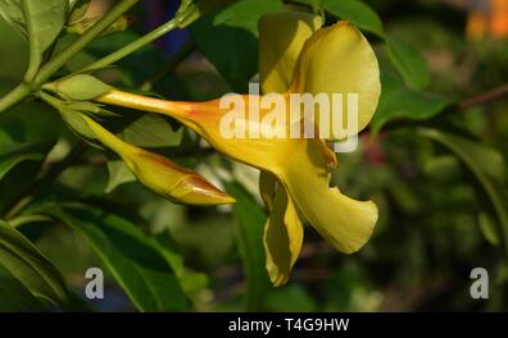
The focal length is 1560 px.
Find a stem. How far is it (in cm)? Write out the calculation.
Location: (131, 48)
Edge pixels: (77, 72), (175, 23)
Size in pixels = √((175 − 77)² + (72 − 23)²) = 110 px
Physical size ≈ 3.1 cm
Depth = focal length × physical size ÷ size in pixels = 1560 × 3.1 ÷ 110 = 44.0 cm
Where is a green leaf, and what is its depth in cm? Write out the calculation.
Location: (127, 256)
Edge pixels: (48, 205), (185, 310)
Size in pixels = √((185 − 48)² + (310 − 205)²) = 173 px
Physical size ≈ 6.5 cm
Depth = focal length × physical size ÷ size in pixels = 1560 × 6.5 ÷ 173 = 58.6 cm
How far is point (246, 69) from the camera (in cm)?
55.0
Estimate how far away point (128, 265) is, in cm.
57.9
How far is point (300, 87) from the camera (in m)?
0.459
